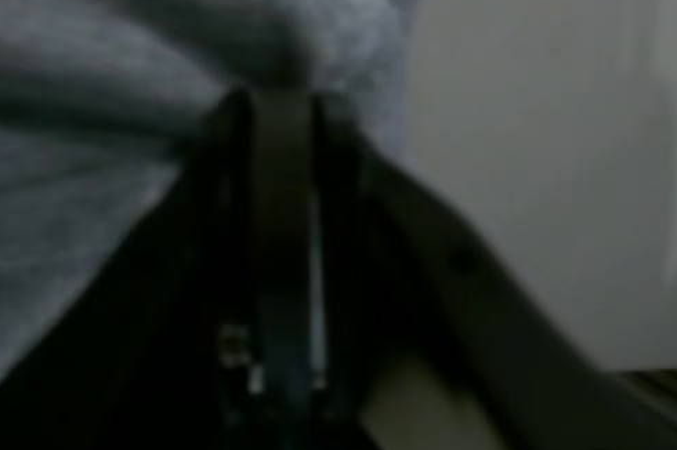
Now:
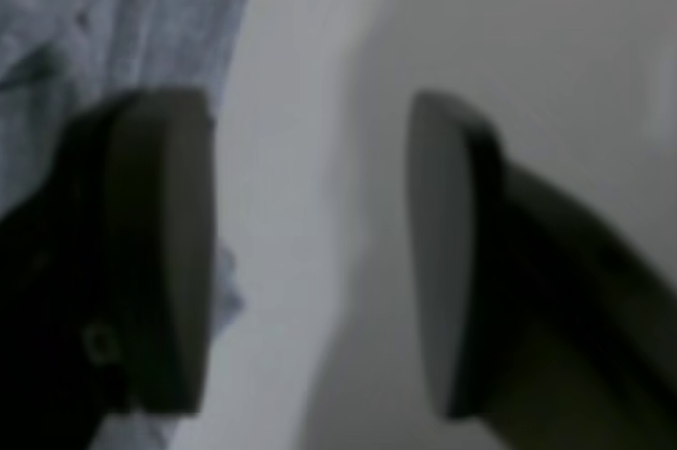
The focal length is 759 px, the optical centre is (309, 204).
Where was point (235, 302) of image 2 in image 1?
hidden
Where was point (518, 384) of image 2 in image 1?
on the gripper
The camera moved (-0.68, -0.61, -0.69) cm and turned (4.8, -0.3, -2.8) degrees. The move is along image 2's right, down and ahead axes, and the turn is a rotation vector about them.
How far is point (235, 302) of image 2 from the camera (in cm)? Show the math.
Match in image 1: hidden, so can't triangulate
Depth ≈ 22.0 cm
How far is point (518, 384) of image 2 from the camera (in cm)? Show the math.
Match in image 1: it moves with the camera, so can't triangulate
Depth ≈ 8.7 cm
